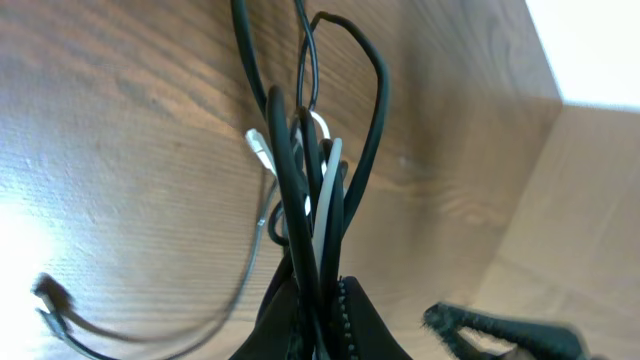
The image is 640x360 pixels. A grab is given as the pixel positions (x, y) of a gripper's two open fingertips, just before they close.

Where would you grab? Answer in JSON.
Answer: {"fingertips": [[369, 20], [371, 108]]}

